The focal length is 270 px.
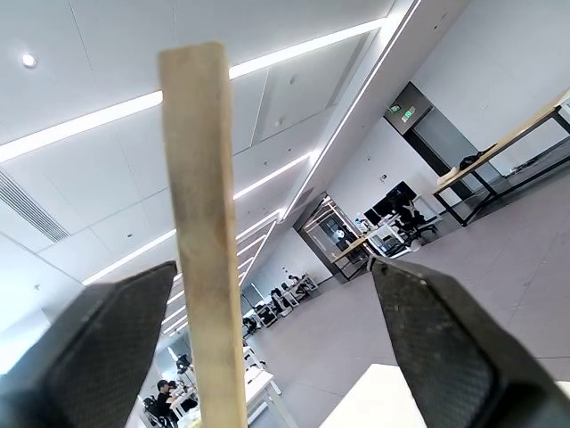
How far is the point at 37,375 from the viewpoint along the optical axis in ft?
0.150

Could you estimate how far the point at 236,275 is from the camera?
0.095 metres

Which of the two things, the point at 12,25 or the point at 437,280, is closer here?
the point at 437,280

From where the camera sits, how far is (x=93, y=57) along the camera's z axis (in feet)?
4.732

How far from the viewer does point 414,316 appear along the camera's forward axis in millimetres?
71

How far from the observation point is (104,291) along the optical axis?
0.213 feet

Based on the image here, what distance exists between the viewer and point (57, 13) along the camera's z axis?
120.7cm

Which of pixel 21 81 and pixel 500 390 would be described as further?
pixel 21 81

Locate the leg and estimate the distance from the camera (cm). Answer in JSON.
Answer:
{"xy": [206, 232], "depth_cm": 8.8}

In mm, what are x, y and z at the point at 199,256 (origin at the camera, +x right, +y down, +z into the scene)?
(-27, 6, 89)

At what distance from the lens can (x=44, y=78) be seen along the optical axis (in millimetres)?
1367

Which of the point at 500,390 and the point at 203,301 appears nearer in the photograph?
the point at 500,390

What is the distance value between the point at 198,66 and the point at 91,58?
1914 mm

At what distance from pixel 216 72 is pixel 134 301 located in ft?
0.226

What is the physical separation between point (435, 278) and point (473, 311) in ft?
0.038

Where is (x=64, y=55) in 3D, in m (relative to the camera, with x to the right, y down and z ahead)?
(-1.096, -0.926, 1.354)

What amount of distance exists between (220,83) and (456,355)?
9.2 cm

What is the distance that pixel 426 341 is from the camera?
6.6 cm
